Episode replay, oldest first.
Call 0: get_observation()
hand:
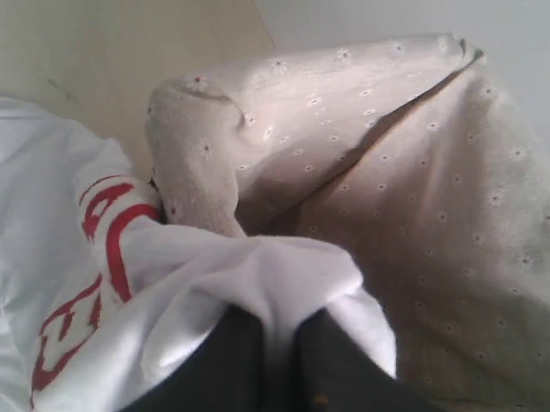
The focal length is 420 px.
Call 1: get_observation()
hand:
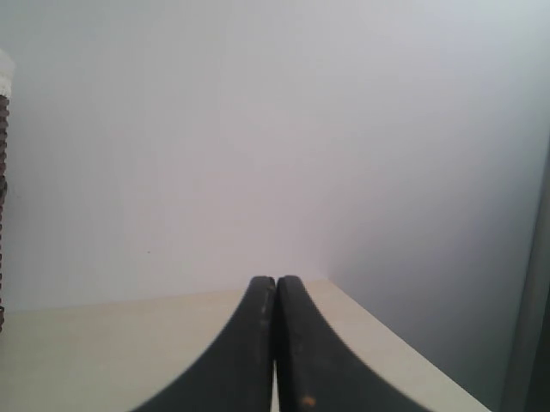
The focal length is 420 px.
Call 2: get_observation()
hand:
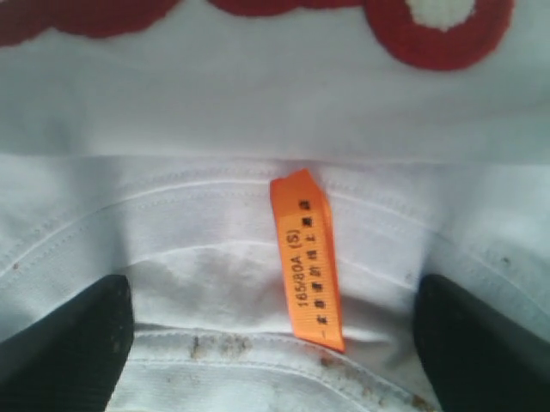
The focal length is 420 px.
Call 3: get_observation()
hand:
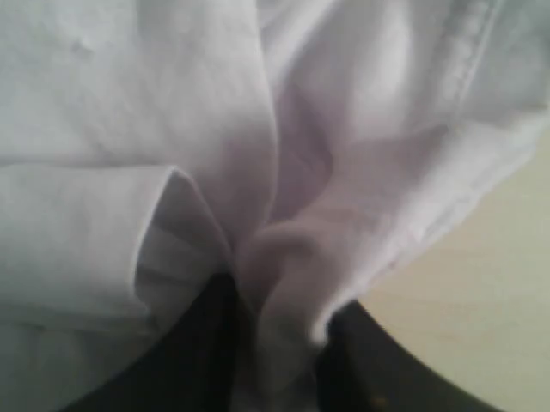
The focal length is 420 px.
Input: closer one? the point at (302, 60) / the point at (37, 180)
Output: the point at (37, 180)
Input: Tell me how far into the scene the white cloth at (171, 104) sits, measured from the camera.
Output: around 10.5 cm
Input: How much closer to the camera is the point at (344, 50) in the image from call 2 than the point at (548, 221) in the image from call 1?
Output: 78.8 cm
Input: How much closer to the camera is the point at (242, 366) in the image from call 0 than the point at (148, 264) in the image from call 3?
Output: 2.7 cm
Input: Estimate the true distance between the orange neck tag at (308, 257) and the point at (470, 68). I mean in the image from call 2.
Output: around 6.1 cm
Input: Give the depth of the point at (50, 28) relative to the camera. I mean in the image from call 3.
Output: around 10.0 cm
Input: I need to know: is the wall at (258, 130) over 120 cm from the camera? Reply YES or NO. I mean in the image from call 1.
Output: NO
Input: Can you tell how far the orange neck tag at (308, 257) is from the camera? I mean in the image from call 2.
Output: around 10.6 cm
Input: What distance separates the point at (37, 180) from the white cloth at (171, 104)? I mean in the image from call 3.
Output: around 3.5 cm
